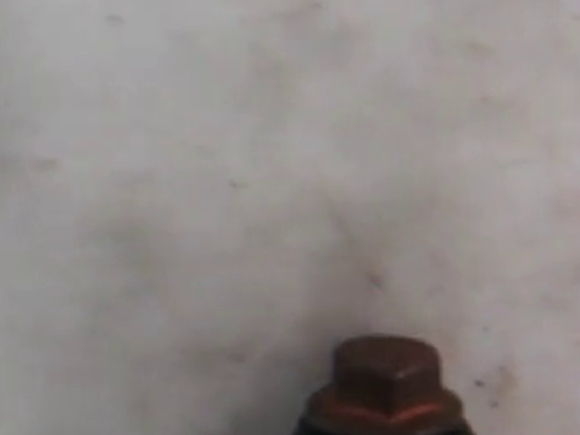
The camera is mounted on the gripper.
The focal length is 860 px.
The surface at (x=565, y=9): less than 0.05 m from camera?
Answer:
Nope.
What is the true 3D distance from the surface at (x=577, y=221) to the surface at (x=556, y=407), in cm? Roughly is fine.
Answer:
~3 cm.
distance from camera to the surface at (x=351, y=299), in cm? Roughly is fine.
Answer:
~12 cm.
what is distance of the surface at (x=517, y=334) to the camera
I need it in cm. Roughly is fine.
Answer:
~12 cm.
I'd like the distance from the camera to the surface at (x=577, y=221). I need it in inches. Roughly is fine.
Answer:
~5 in.
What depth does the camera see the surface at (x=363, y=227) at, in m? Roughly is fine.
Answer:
~0.11 m.
